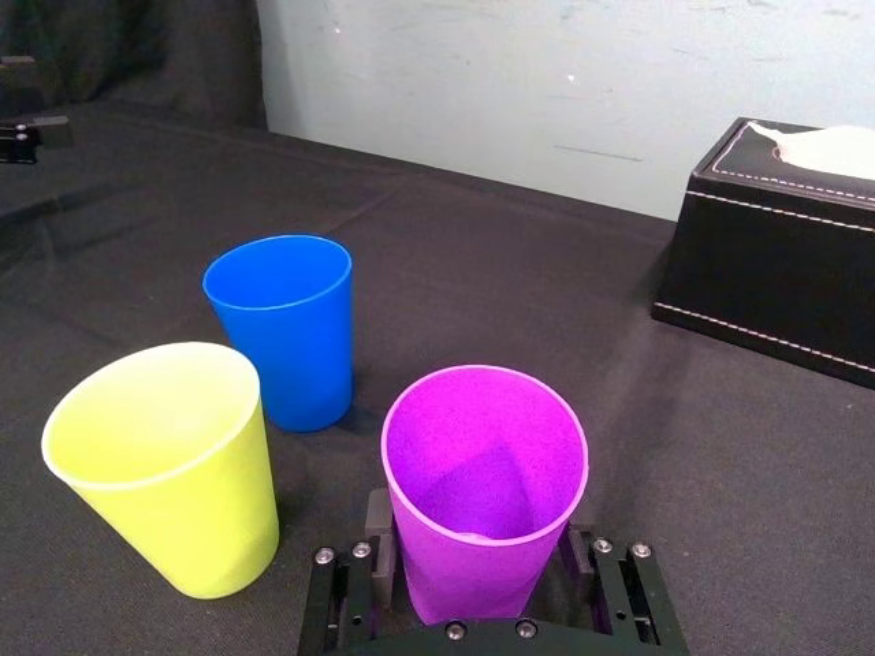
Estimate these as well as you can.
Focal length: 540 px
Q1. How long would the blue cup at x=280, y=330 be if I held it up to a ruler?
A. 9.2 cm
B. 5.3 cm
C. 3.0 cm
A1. A

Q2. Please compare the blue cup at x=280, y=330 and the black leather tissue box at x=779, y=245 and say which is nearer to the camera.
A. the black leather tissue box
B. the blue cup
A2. B

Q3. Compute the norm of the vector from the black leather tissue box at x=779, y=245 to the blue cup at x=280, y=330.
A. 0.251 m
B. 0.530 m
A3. A

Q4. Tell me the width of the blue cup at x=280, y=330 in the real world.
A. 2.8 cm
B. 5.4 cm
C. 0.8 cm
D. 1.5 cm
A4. B

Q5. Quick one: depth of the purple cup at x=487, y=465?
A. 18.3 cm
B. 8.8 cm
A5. A

